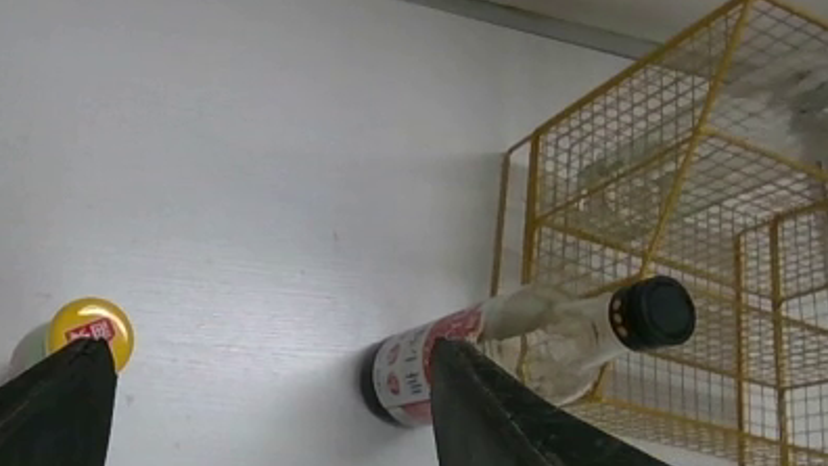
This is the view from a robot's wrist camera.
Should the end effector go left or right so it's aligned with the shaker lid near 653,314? right
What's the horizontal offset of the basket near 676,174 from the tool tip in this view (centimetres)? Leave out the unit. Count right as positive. 22.3
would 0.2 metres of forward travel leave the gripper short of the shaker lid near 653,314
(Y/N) N.
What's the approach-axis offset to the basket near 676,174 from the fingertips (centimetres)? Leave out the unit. 25.4
